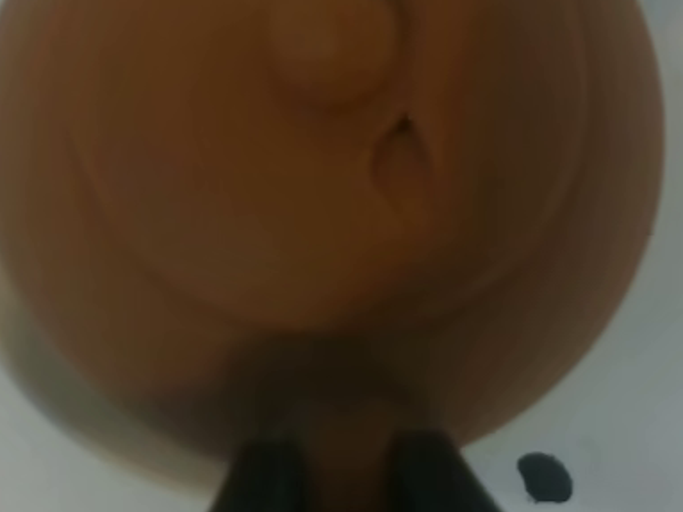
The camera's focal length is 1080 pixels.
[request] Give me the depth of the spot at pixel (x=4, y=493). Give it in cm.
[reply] 19.2 cm
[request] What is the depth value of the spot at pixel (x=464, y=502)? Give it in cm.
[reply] 10.1 cm
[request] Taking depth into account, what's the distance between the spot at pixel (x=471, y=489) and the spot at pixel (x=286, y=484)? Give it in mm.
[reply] 17 mm
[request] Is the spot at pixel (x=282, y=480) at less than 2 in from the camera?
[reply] No
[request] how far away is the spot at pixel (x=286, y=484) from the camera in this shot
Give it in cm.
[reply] 10.5 cm
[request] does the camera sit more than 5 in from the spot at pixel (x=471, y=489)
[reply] No
